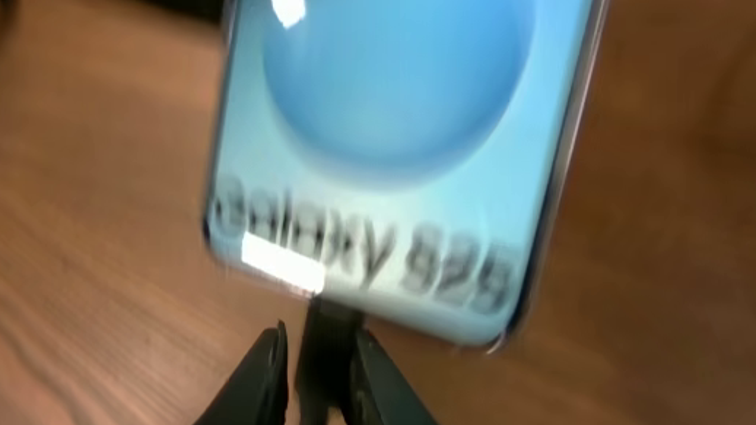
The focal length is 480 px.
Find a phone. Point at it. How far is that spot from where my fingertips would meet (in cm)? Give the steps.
Where the fingertips would meet: pixel (317, 351), depth ≈ 9.5 cm
Phone: pixel (415, 27), depth ≈ 8.4 cm
Ahead = object depth - fingertip depth = 8.4 - 9.5 = -1.1 cm
Right of the fingertips ≈ 1.8 cm
Down from the fingertips ≈ -6.2 cm
Total distance = sqrt(ahead^2 + right^2 + down^2) = sqrt((-1.1)^2 + 1.8^2 + (-6.2)^2) = 6.5 cm
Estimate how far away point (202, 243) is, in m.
0.329
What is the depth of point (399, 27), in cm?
8.5
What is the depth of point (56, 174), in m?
0.403
